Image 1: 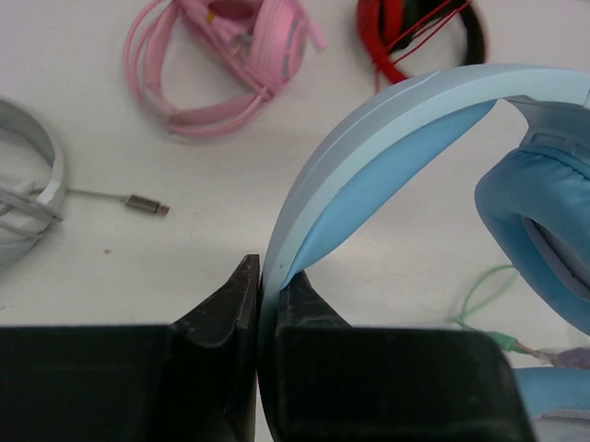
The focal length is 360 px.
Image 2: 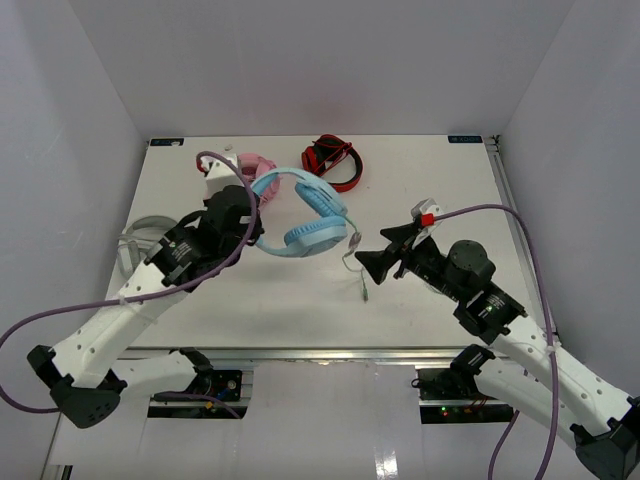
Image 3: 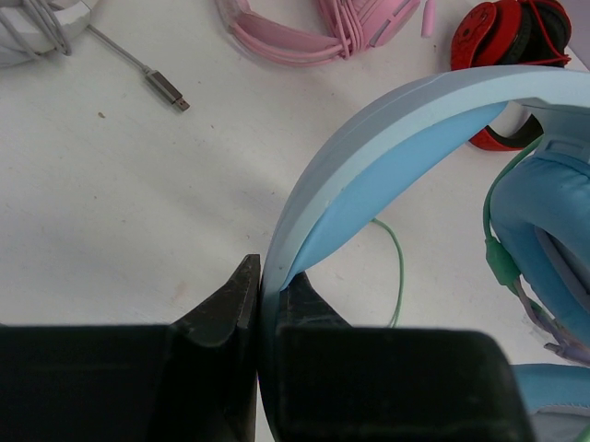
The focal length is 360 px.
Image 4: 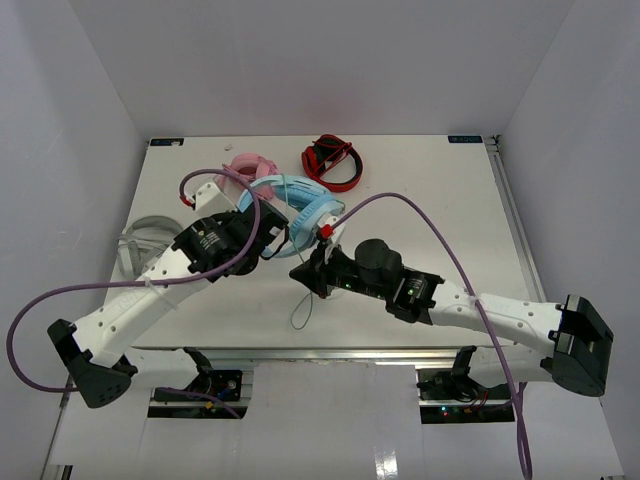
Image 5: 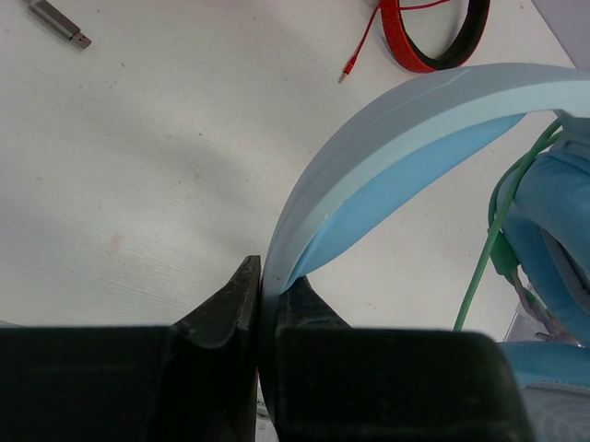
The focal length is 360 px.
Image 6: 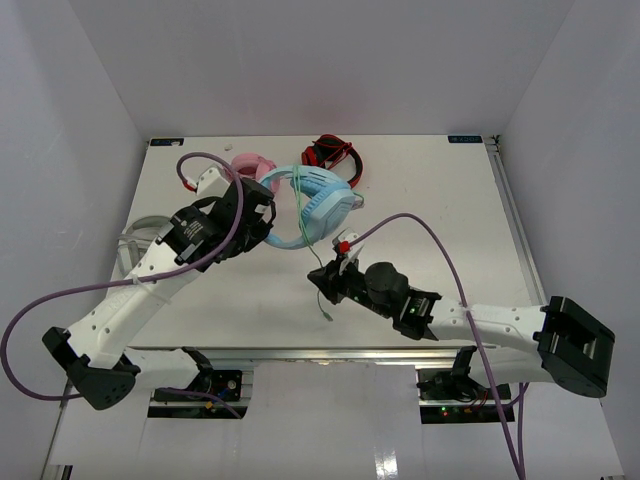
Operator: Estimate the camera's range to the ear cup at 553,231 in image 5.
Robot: roughly 13.5 cm
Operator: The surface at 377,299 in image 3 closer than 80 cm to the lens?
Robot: yes
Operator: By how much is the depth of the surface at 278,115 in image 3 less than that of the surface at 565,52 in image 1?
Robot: 14.4 cm
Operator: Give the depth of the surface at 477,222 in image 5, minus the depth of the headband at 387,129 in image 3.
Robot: 49.8 cm
